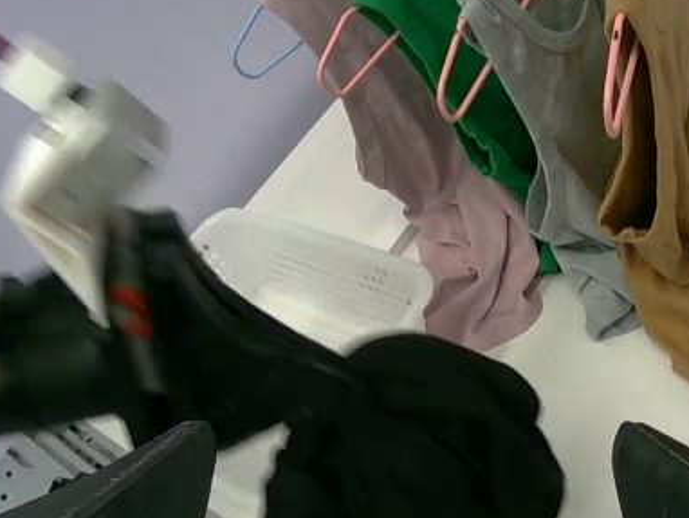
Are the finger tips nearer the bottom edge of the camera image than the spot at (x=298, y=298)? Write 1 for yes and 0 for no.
1
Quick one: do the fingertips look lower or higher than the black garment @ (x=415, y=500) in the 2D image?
higher
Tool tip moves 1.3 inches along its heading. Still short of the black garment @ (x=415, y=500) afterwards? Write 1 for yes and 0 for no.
1
